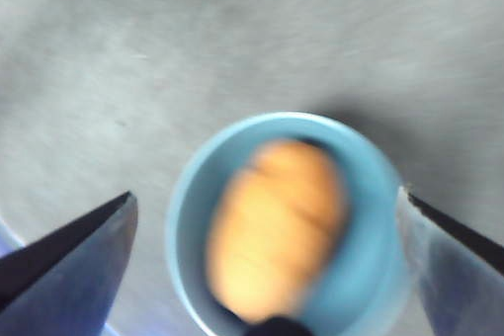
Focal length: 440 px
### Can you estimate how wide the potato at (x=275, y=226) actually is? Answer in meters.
0.069 m.

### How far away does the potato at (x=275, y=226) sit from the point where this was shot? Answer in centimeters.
21.5 cm.

